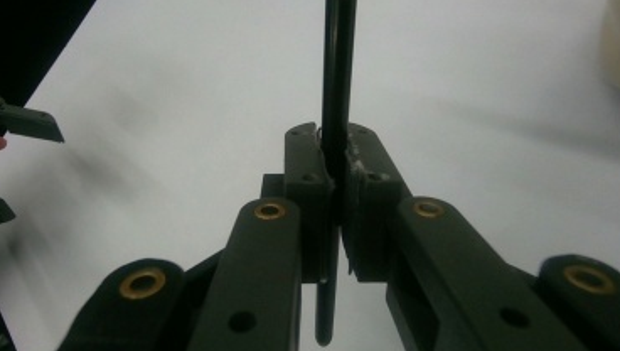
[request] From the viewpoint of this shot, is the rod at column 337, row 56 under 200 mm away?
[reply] yes
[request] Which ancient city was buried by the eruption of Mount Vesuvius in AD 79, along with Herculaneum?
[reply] Pompeii was buried along with Herculaneum.
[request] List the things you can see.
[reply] I can see my gripper's dark fingers, a thin dark rod, a pale surface, and some partly visible dark objects at the left edge.
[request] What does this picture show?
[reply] My dark gripper is holding a thin, dark rod upright in the frame, above a pale surface.
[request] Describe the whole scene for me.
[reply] My black gripper, with brass-coloured rings at its joints, has a slim dark rod between its fingers. Behind it is a plain, pale surface with soft shadows. Parts of other dark objects show at the left edge, and something pale beige is cut off at the upper right.
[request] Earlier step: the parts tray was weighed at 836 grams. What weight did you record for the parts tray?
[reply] The parts tray weighed 836 grams.
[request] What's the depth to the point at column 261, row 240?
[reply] 66 mm
